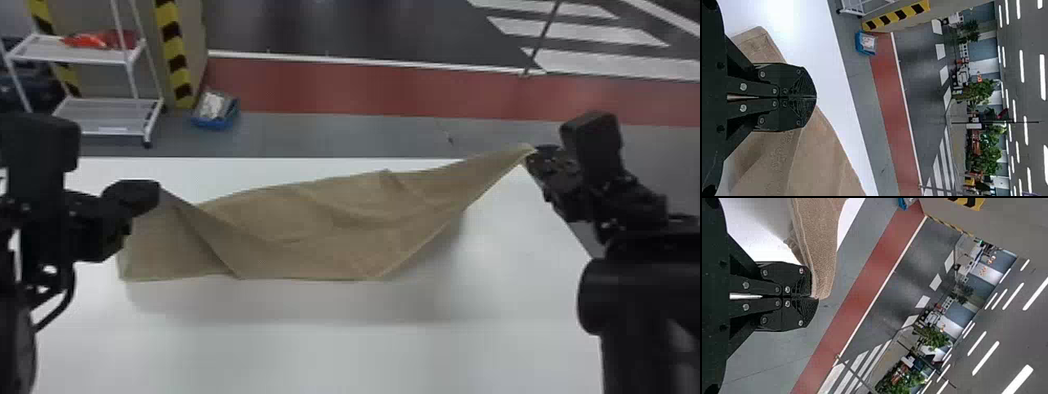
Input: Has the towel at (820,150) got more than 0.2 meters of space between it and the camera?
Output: yes
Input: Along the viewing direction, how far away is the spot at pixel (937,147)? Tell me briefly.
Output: The spot at pixel (937,147) sits about 4.82 meters away.
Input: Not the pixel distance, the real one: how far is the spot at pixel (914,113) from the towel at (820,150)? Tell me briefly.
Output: The distance is about 3.22 meters.
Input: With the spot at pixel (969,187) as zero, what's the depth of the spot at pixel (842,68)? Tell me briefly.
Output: That's about -6.75 meters.
